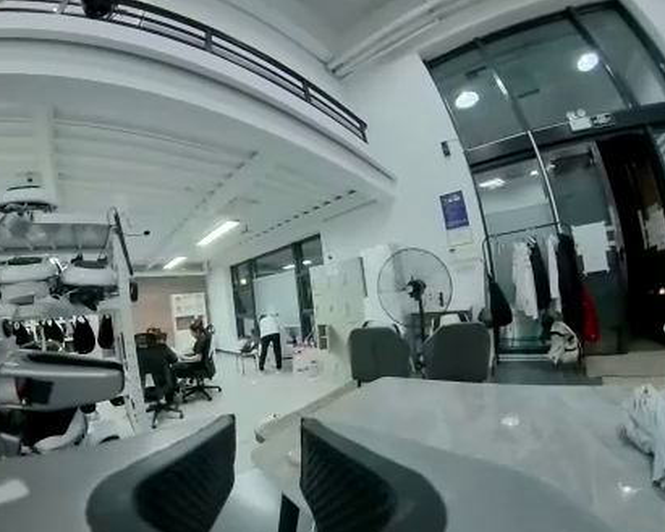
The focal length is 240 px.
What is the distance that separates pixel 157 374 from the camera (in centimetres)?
214.7

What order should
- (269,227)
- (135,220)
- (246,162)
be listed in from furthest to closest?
(269,227)
(135,220)
(246,162)

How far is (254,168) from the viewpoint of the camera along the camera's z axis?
2.350m

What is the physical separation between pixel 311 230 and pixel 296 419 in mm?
3139

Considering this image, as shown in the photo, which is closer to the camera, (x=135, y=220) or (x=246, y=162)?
(x=246, y=162)

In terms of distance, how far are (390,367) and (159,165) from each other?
2760 mm

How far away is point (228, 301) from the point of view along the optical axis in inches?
185.66

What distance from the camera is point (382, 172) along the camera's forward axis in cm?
332.7

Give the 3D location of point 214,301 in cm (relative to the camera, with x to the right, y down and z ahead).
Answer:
(-250.1, 73.6, 474.3)

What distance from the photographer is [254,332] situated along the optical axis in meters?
4.768

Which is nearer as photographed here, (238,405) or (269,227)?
(238,405)

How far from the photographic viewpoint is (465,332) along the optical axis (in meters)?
1.403

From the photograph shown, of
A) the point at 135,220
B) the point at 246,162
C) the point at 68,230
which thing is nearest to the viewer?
the point at 68,230

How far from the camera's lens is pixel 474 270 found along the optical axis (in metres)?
2.916

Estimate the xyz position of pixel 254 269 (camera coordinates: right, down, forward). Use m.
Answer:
(-1.658, 0.049, 5.083)

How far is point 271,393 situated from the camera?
305.7cm

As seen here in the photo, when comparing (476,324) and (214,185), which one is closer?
(476,324)

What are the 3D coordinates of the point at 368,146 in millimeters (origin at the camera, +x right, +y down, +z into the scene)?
(471, -1448, 2949)

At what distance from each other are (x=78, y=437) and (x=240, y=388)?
2.918m

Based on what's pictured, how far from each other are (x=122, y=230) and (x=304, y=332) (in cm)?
421.5

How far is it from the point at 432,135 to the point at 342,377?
11.891 feet

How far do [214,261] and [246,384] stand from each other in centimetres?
271.7

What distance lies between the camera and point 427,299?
3.111 meters
